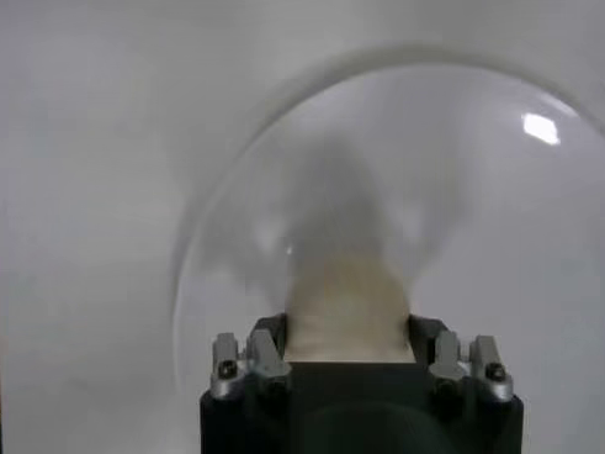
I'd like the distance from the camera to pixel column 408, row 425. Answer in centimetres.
12.2
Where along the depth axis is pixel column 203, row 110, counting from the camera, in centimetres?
24.8
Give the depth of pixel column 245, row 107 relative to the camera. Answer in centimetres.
24.9
